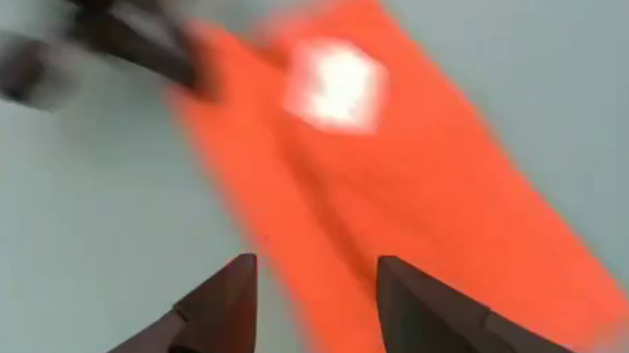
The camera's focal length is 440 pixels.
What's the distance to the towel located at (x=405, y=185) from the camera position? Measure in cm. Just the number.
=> 25.4
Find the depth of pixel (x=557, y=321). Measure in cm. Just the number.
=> 21.2
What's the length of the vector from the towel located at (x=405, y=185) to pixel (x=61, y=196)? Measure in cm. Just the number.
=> 22.8
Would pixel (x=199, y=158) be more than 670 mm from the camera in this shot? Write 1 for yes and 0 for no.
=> 0
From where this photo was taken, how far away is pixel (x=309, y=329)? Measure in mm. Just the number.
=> 226
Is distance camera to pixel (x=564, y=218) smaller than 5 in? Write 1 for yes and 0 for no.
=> 0
